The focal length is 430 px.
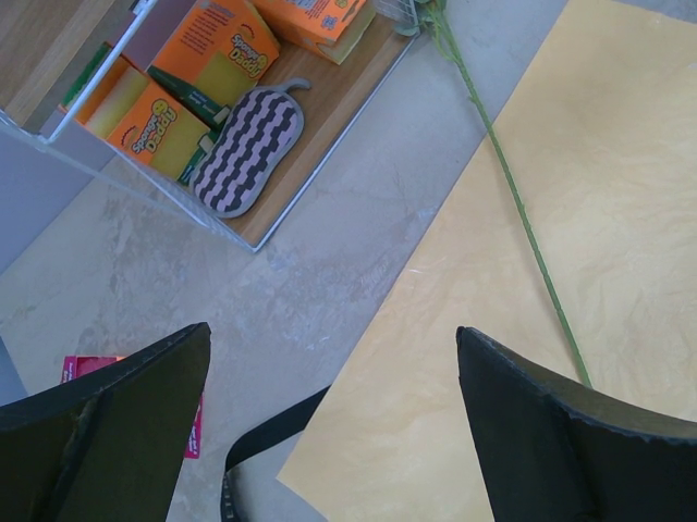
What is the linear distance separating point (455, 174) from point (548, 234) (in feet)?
0.340

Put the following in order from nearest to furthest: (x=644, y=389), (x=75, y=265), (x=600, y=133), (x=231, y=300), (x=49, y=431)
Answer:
(x=49, y=431) → (x=644, y=389) → (x=600, y=133) → (x=231, y=300) → (x=75, y=265)

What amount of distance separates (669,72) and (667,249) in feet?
0.544

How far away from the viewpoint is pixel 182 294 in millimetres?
477

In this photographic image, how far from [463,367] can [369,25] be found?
1.447 ft

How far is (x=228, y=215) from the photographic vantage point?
450mm

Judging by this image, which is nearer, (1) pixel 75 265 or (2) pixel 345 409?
(2) pixel 345 409

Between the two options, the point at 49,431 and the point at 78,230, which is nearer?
the point at 49,431

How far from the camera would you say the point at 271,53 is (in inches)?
18.91

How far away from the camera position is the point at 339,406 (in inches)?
15.48

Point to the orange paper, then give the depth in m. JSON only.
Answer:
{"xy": [610, 218], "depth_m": 0.365}

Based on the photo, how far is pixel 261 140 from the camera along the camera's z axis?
17.79 inches

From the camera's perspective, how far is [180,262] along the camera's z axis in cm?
48.7

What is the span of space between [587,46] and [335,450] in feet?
1.480

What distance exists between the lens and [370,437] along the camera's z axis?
380 mm

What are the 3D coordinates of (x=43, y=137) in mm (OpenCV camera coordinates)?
(-181, -74, 243)

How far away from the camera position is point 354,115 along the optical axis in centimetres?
45.9

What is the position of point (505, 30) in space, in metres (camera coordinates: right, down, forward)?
(0.155, -0.241, 0.433)
